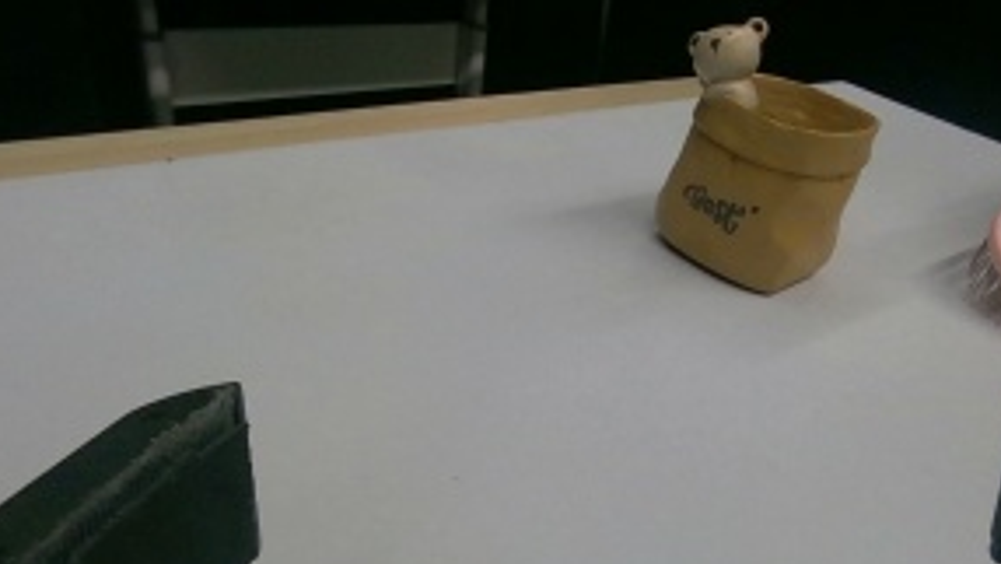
Would cropping away the left half of this picture keep the tan pouch in view?
yes
Would turning the camera left reduce the error in centring the tan pouch?
no
